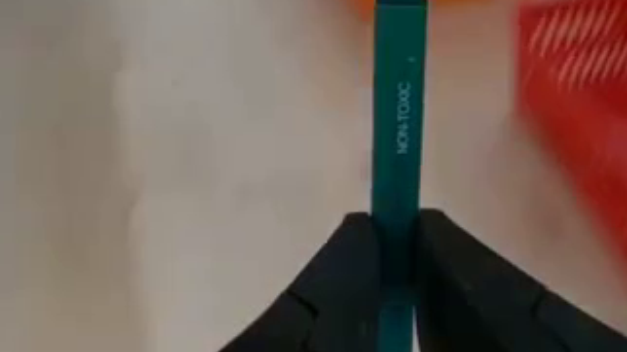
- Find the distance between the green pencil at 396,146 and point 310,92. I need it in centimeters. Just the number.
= 24.3
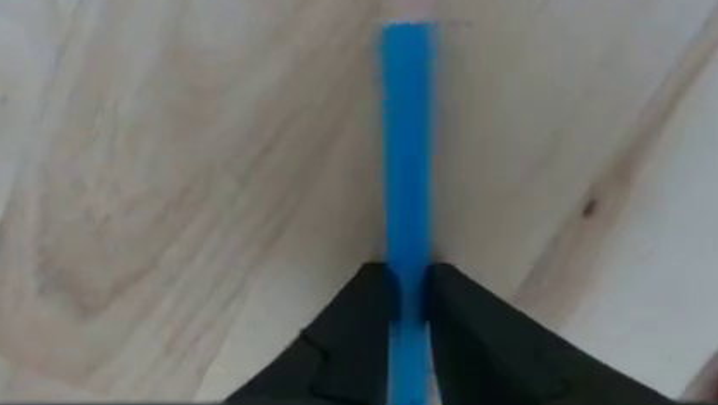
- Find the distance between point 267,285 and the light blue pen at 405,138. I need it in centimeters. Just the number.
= 3.9
